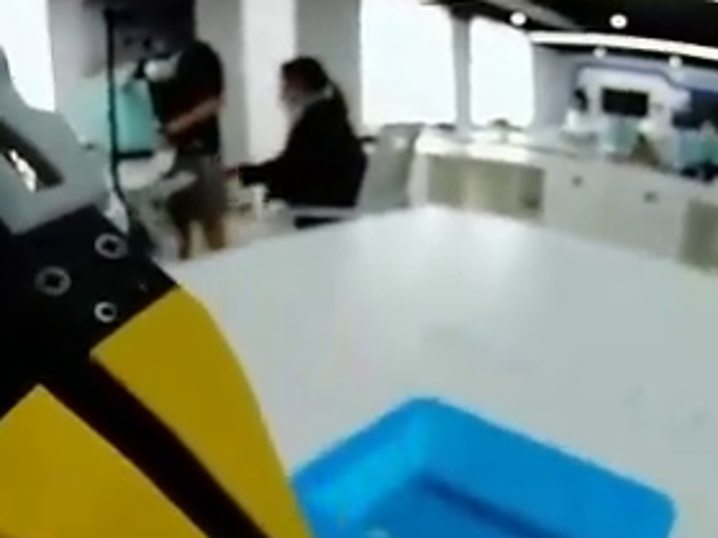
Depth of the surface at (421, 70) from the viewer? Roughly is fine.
4.4 metres, roughly.
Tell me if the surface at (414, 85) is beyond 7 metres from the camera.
no
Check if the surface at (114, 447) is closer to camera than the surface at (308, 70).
yes
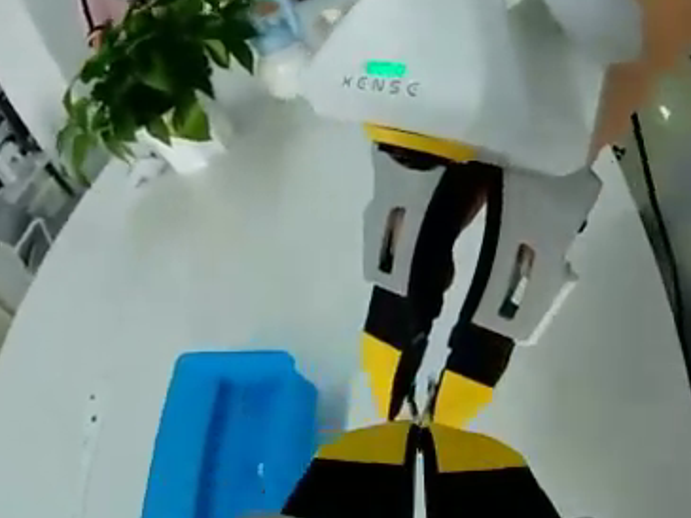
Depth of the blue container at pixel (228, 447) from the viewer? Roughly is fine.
0.3 metres, roughly.
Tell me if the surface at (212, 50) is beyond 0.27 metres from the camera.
yes
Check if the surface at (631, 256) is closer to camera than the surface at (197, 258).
yes
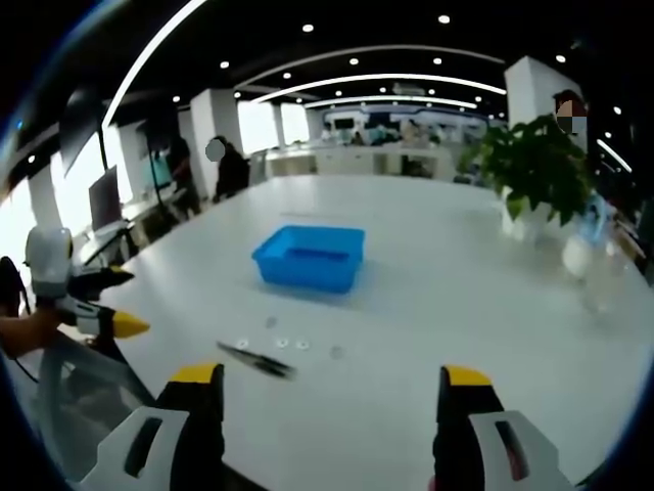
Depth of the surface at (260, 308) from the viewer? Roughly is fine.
0.3 metres, roughly.
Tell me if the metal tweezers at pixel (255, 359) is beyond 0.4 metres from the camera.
no
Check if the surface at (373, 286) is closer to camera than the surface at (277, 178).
yes
